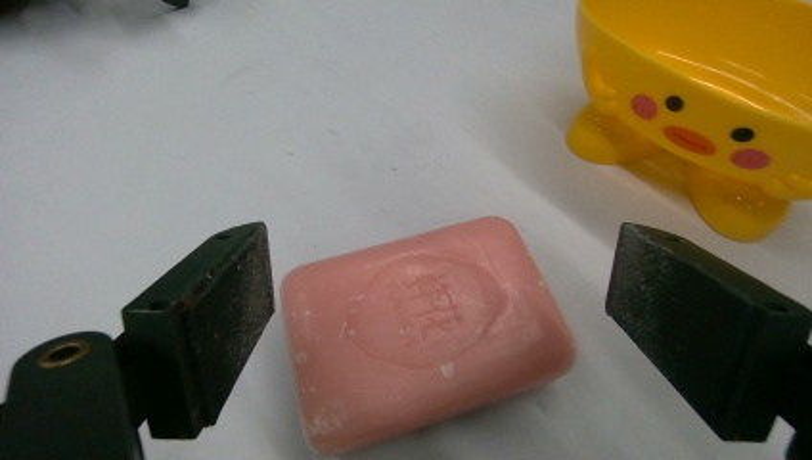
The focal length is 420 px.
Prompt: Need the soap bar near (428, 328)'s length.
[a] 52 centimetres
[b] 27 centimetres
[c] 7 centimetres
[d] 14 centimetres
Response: [c]

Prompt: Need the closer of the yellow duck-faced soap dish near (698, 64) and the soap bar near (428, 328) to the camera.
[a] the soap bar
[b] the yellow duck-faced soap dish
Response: [a]

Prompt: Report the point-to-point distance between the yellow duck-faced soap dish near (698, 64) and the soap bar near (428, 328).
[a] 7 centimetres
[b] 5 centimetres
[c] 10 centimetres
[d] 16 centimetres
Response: [d]

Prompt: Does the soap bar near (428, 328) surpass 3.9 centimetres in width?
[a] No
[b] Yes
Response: [b]

